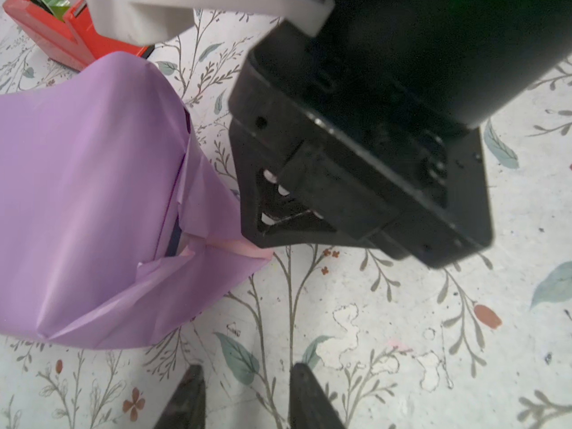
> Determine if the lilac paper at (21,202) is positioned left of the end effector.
yep
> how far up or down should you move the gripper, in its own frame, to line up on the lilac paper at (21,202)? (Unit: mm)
It's 30 mm up in the gripper's frame.
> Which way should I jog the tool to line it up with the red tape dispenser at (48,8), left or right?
Confirmed: left.
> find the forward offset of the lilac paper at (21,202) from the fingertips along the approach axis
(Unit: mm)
59 mm along the approach axis.
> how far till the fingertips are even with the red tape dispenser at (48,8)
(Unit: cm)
Estimated 26.9 cm.
